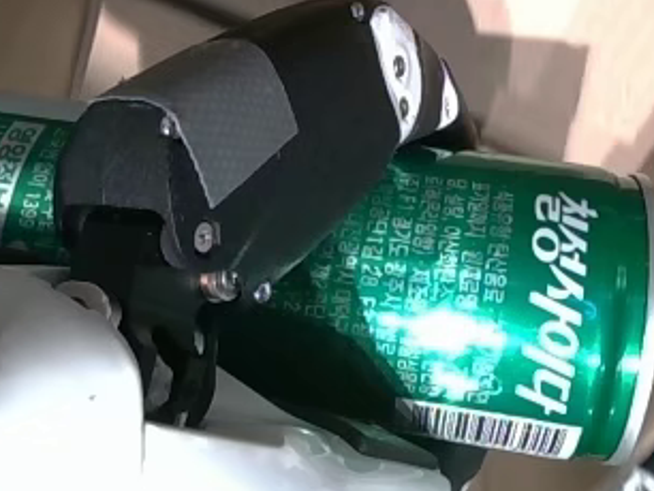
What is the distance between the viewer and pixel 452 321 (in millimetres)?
120

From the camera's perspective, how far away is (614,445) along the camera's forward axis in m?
0.12

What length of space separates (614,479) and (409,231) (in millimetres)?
131

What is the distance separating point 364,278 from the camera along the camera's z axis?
12.5 centimetres

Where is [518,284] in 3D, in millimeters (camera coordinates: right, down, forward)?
(27, 5, 118)

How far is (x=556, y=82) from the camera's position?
0.25 metres

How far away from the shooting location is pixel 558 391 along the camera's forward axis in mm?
119

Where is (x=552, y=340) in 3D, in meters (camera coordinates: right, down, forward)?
(0.031, 0.013, 0.118)

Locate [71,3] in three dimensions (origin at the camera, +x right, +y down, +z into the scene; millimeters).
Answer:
(-74, -70, 239)

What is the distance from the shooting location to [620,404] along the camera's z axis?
0.390 ft

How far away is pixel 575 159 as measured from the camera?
0.26 m

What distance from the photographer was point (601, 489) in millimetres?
224

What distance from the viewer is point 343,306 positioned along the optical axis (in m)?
0.13
